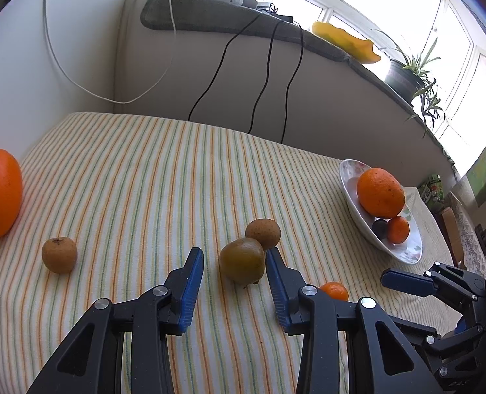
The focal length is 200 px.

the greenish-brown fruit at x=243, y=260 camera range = 12 cm
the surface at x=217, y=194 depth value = 18 cm
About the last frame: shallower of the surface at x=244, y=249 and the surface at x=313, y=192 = the surface at x=244, y=249
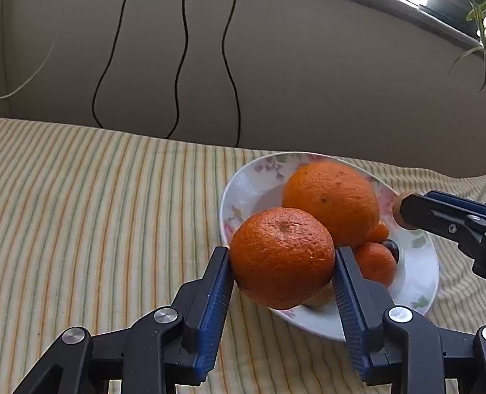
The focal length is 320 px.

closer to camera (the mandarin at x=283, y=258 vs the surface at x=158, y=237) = the mandarin at x=283, y=258
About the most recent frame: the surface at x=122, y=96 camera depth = 42 cm
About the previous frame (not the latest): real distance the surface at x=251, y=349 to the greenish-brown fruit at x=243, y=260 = 6 cm
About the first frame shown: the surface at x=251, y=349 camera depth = 10 cm
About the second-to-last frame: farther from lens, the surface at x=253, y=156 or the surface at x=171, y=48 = the surface at x=171, y=48
